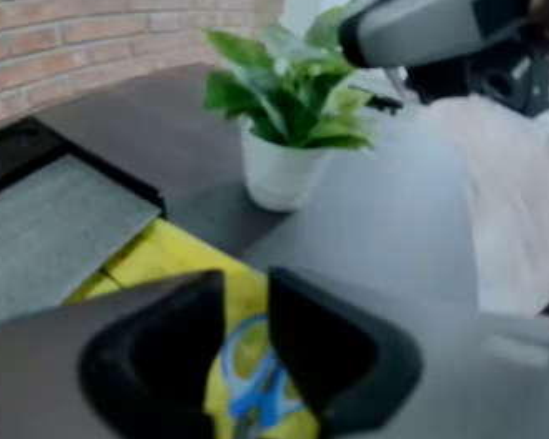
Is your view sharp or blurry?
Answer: The view is blurry, with soft edges throughout.
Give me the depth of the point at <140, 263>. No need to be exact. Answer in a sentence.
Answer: That's 22cm.
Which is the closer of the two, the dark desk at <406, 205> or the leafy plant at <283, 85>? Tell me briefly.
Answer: the leafy plant
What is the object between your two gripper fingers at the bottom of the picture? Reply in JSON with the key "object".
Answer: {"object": "blue-handled scissors"}
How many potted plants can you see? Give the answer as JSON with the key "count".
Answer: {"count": 1}
